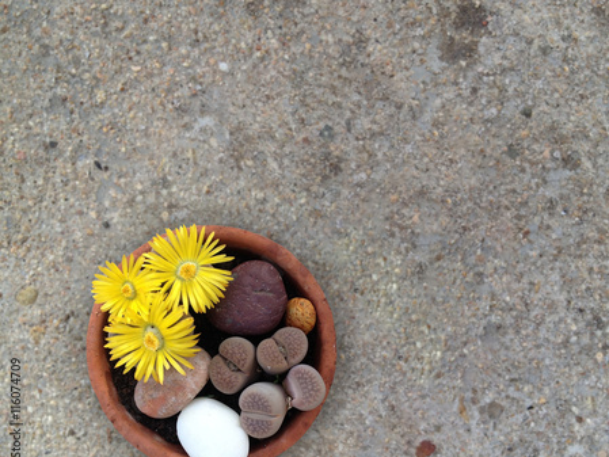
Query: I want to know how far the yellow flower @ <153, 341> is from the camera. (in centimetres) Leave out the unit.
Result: 32.0
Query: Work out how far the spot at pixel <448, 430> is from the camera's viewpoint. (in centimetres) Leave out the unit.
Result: 41.3
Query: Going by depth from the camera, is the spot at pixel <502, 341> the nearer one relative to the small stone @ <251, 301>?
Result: No.
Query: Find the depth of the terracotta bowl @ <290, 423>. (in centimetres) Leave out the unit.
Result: 37.0
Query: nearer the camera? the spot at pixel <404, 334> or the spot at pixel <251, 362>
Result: spot at pixel <251, 362>
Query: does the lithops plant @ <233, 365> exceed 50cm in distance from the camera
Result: No.
